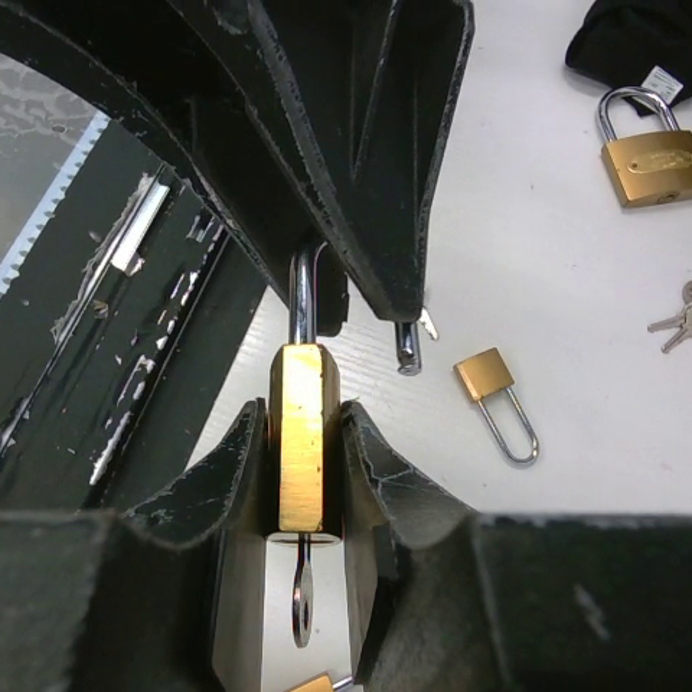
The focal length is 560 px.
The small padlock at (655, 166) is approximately 2.5 in in width.
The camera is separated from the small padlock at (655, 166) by 15.5 in.
